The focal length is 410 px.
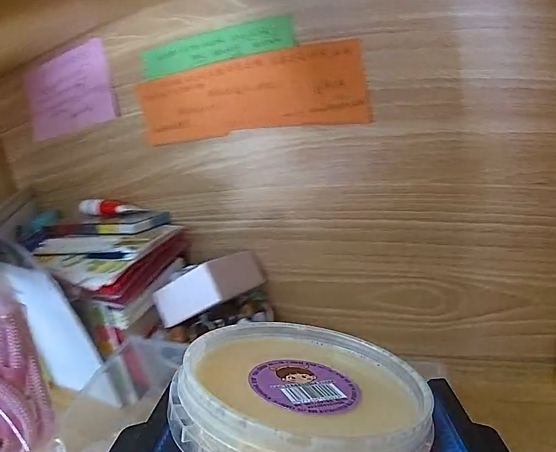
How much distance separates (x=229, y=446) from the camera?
7.5 cm

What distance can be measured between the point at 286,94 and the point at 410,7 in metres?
0.114

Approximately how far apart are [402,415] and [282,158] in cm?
27.0

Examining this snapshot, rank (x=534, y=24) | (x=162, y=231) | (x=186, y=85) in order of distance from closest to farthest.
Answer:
(x=534, y=24) < (x=186, y=85) < (x=162, y=231)

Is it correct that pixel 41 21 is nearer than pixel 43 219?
Yes

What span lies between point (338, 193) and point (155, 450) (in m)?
0.271

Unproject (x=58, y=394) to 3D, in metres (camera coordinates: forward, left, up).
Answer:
(0.391, 0.249, -0.178)

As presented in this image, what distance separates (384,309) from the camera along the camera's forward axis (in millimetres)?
351

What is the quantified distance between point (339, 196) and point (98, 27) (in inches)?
10.98

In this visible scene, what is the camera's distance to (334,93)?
0.296 meters

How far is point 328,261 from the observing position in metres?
0.356

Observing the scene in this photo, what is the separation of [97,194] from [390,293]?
1.073ft

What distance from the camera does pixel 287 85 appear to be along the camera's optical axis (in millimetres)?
306

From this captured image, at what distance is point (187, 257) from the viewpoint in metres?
0.411

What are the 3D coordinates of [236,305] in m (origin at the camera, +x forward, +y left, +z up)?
(0.366, 0.037, -0.070)

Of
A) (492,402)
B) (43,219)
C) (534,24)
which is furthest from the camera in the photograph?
(43,219)

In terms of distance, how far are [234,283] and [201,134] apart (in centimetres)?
13.2

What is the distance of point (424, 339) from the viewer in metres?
0.345

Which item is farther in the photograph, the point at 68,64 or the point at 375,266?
the point at 68,64

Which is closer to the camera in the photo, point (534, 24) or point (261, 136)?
point (534, 24)

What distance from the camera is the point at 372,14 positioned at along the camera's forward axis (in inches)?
10.17

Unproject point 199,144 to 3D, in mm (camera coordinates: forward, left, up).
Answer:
(360, 70, 72)

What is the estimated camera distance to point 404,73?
0.269 metres
